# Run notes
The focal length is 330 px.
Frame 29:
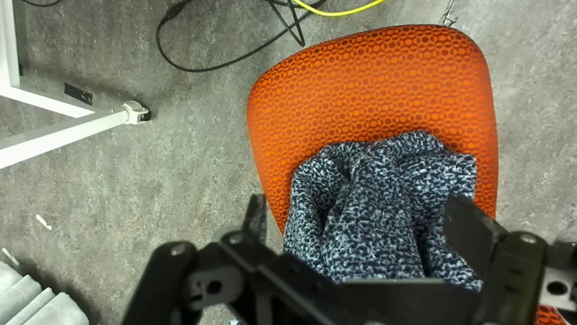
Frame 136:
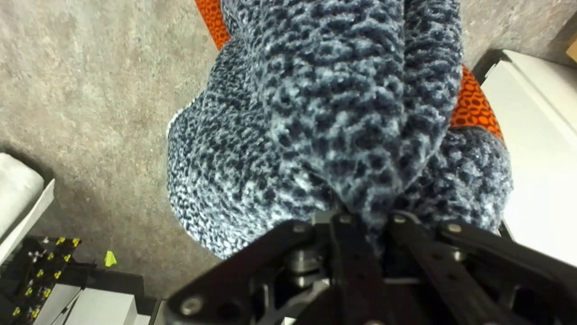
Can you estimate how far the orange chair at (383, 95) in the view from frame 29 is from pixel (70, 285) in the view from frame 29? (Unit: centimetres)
212.3
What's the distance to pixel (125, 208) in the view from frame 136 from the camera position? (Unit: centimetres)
205.9
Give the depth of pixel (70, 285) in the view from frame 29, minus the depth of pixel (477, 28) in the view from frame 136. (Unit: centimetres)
70.8
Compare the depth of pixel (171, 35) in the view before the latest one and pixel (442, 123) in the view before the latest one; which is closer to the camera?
pixel (442, 123) in the view before the latest one
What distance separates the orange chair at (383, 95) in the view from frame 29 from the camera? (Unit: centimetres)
48.8
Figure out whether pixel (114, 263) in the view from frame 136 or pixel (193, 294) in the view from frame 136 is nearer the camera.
pixel (193, 294) in the view from frame 136
